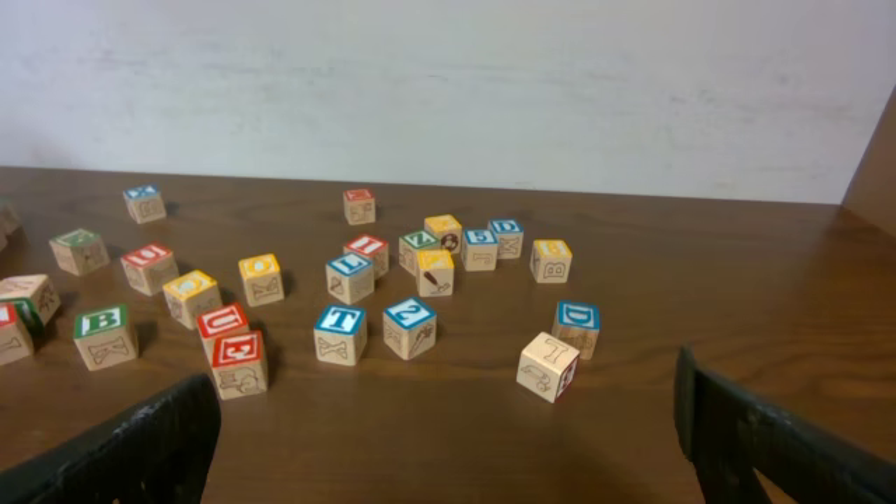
From the camera's view, to catch the green-edged block at (x=107, y=319) before it topples sideways into the pale block at (x=549, y=357), put the support on its left or right side?
right
After a horizontal flip of the picture, which one should I tell a viewer is the rightmost, the pale block at (x=549, y=357) or the green-edged block at (x=107, y=319)?
the green-edged block
